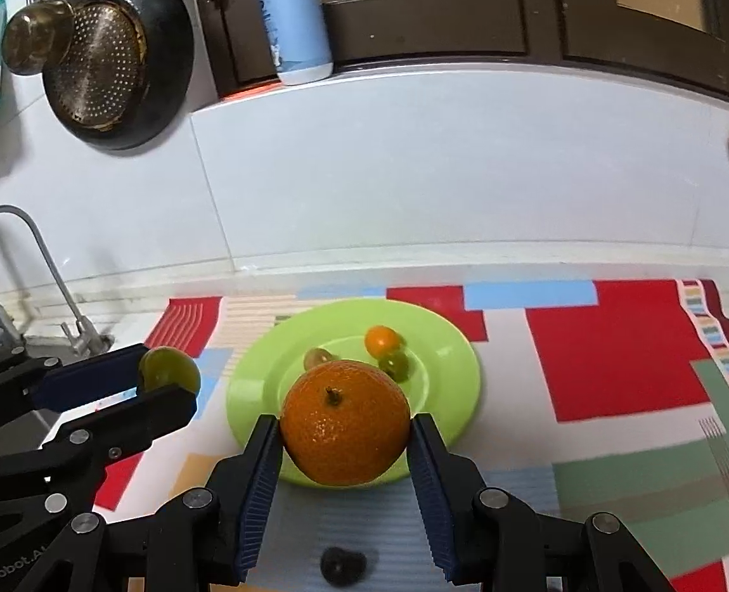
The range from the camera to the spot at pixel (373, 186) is 39.2 cm.
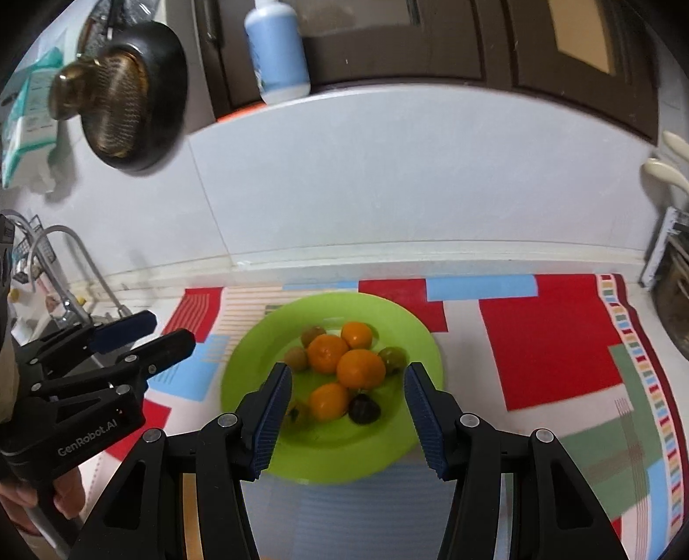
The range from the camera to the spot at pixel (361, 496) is 16.0 cm.
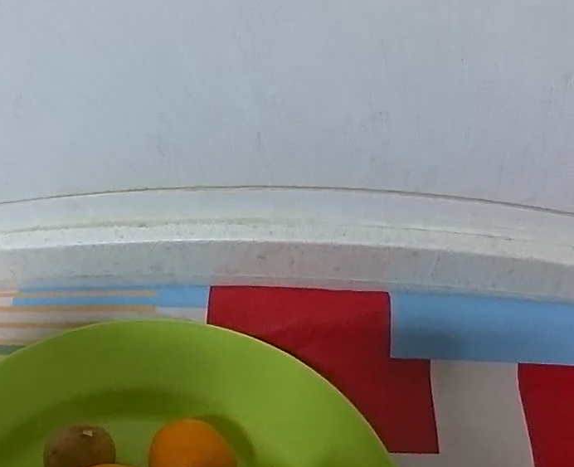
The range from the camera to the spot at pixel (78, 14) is 17.7 cm.
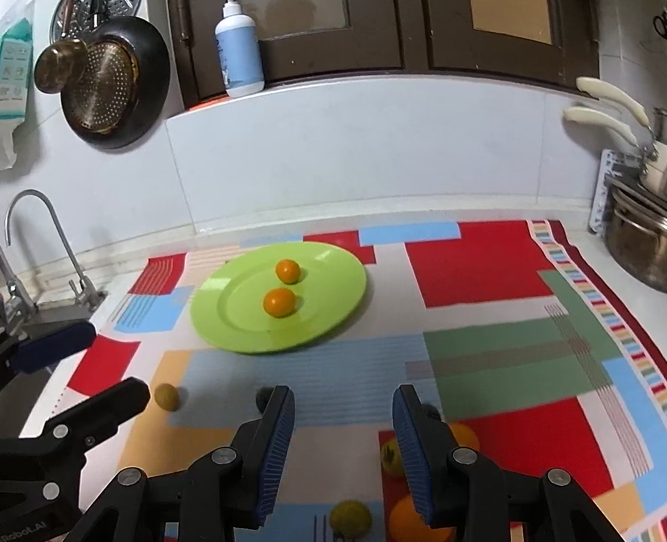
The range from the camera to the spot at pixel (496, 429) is 21.4 cm.
